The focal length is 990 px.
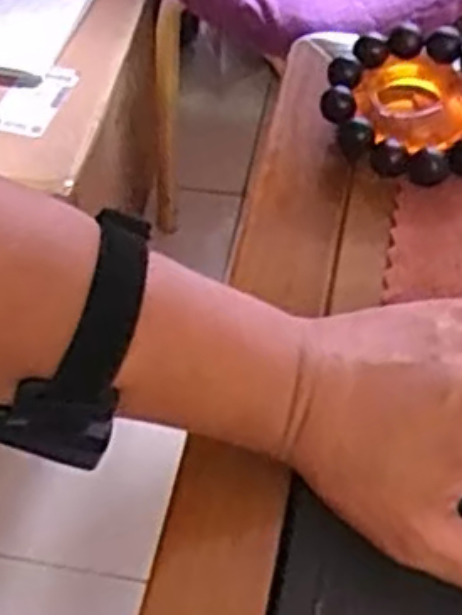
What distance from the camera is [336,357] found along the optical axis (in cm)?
39.0

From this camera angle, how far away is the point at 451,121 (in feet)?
1.65

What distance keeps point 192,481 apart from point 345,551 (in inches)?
2.55

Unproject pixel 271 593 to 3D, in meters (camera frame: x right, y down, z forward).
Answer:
(0.015, 0.106, 0.386)

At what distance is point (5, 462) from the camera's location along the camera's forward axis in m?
1.19

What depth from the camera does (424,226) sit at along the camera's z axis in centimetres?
48.2

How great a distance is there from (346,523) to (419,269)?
14.0cm

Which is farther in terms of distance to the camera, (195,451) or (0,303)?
(195,451)

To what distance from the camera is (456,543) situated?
1.216 ft

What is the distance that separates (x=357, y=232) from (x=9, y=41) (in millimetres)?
925

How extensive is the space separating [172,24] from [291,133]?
0.64m

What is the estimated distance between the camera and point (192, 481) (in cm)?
40.6

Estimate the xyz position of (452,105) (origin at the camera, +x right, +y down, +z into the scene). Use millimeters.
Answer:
(115, -105, 508)

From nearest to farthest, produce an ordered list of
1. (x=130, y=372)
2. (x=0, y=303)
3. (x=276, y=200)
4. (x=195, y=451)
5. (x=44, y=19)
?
(x=0, y=303), (x=130, y=372), (x=195, y=451), (x=276, y=200), (x=44, y=19)

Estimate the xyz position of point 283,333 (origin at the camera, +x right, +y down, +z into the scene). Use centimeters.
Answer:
(2.0, 0.9, 38.7)

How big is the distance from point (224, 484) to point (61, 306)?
11.9 centimetres

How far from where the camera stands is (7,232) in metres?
0.32

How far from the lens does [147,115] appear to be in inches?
49.37

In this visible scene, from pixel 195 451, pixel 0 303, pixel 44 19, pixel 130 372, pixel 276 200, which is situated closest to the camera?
pixel 0 303

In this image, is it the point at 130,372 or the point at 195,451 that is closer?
the point at 130,372

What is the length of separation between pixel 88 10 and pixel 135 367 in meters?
1.01

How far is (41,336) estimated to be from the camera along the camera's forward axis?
322 mm
